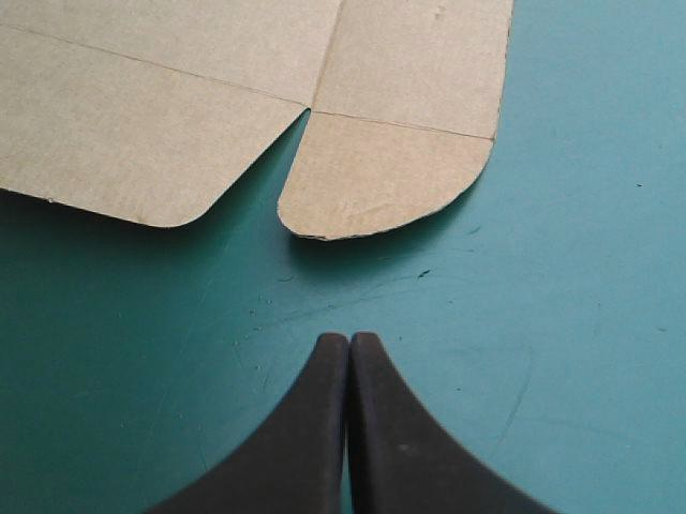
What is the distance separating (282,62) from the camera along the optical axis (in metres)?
0.30

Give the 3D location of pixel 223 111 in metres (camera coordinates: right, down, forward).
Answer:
(-0.062, -0.063, 0.279)

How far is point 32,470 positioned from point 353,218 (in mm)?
166

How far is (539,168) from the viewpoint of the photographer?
0.868ft

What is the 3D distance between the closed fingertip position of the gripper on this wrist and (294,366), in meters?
0.11

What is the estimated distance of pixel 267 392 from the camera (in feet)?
0.72

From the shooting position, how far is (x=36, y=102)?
27.3 centimetres

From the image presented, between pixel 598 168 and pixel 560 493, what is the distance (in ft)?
0.49

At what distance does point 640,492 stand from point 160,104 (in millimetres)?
278

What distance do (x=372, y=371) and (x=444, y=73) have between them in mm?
231

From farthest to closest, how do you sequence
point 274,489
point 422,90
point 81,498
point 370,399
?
point 422,90, point 81,498, point 370,399, point 274,489

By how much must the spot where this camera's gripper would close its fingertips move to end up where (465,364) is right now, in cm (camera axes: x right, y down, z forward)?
(5.1, 2.4, 10.2)

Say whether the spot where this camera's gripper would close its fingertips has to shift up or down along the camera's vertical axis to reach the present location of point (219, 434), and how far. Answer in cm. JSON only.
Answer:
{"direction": "down", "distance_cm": 4.9}

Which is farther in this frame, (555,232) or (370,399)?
(555,232)

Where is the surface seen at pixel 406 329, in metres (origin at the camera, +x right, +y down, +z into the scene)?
(0.028, 0.043, 0.231)

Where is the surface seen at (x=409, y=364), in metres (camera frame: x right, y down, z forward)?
(0.029, 0.056, 0.224)

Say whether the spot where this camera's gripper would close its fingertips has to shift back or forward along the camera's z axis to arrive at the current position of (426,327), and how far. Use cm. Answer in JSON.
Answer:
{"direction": "forward", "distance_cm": 10.9}

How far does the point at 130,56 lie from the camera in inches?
11.60

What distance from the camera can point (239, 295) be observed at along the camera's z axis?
0.24 metres

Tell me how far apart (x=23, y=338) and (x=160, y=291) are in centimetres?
6.0

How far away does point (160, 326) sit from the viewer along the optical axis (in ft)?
0.77

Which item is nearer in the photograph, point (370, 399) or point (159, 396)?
point (370, 399)

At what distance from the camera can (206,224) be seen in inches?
10.08

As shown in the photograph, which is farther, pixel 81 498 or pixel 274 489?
pixel 81 498

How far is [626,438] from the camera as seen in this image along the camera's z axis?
0.21m

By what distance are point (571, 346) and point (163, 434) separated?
17.3 cm

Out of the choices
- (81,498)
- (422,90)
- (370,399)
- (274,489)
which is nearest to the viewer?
(274,489)
